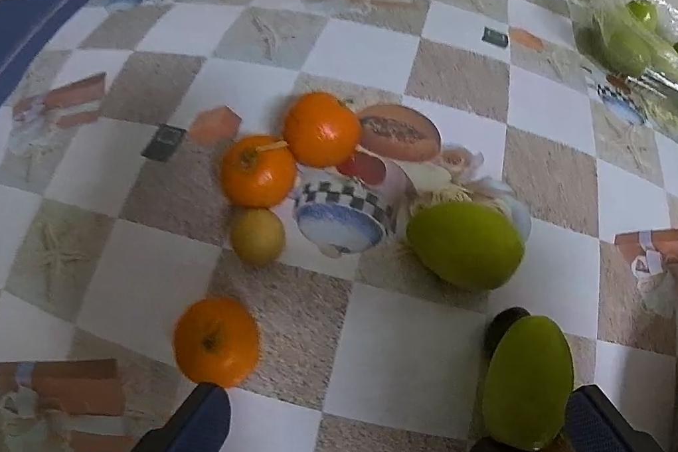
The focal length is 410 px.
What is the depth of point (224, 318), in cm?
14.7
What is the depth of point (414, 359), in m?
0.183
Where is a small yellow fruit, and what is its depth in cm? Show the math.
Pixel: (257, 234)
Endpoints: (256, 267), (258, 208)
Apparent size = √((258 − 256)² + (267 − 208)²) = 59 px
Physical size ≈ 2.6 cm
Depth = focal length × physical size / apparent size = 410 × 2.6 / 59 = 18.1 cm
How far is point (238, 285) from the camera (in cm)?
18.1
